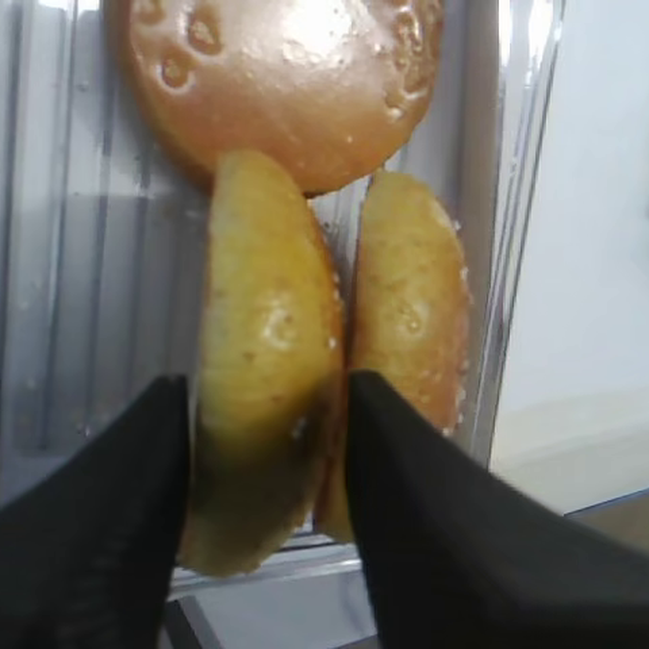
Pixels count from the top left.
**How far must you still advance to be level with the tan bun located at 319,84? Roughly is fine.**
Projected onto the approach axis, the distance from the fingertips to the tan bun located at 319,84 comes to 77 mm.

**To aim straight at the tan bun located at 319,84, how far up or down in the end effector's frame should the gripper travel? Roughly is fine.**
On the wrist cam picture, the tan bun located at 319,84 is away from where the fingers aim, vertically, by 58 mm up.

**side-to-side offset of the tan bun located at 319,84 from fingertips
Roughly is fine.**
The left-right offset of the tan bun located at 319,84 with respect to the end effector is 14 mm right.

